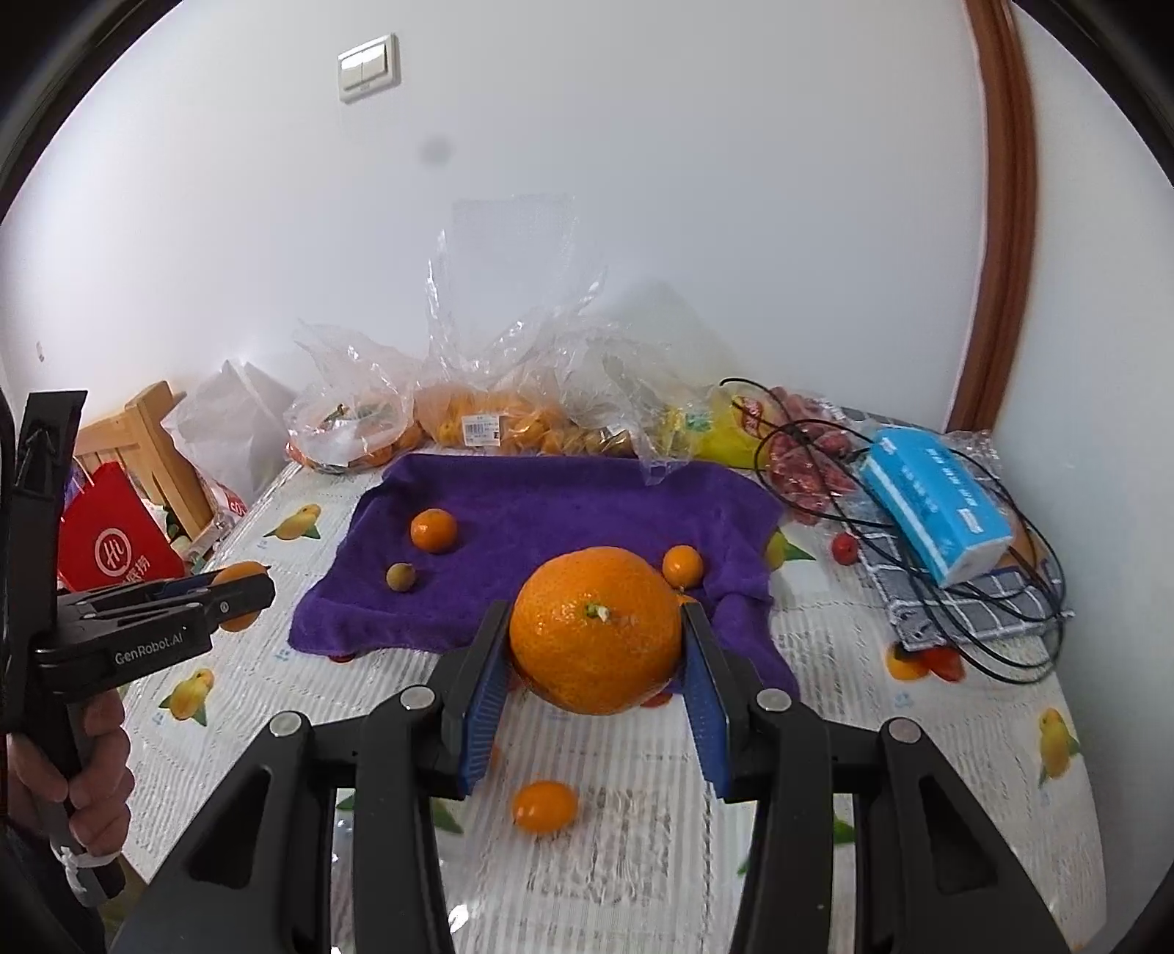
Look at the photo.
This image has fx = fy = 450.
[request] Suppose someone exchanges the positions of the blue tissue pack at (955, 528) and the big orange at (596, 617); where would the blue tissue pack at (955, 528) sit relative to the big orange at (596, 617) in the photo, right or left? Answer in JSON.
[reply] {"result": "left"}
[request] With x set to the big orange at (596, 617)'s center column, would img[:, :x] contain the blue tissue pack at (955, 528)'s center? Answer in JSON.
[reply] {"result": "no"}
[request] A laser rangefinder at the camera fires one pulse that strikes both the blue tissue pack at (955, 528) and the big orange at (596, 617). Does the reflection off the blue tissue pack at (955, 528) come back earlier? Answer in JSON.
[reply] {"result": "no"}
